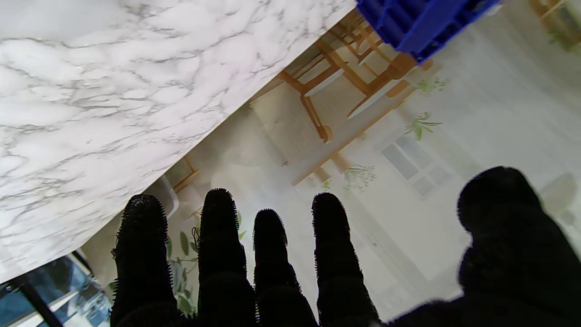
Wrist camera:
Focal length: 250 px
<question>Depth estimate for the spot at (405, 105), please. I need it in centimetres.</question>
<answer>It's about 64 centimetres away.</answer>
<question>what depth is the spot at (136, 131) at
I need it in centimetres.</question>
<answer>It's roughly 31 centimetres from the lens.</answer>
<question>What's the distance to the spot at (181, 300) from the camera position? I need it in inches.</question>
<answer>Depth: 24 inches.</answer>
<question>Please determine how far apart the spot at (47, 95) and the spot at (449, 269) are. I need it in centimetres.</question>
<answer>~71 centimetres</answer>
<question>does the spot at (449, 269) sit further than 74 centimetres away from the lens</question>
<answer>No</answer>
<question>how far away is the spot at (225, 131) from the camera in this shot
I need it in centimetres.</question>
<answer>About 63 centimetres.</answer>
